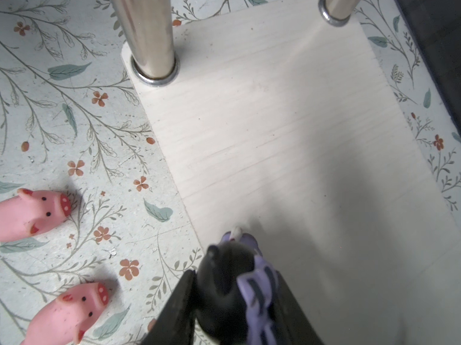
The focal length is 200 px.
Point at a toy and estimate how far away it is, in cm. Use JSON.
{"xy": [26, 215], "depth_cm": 14.1}
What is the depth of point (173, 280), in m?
0.179
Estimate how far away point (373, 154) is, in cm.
16.3
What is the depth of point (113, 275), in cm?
16.9
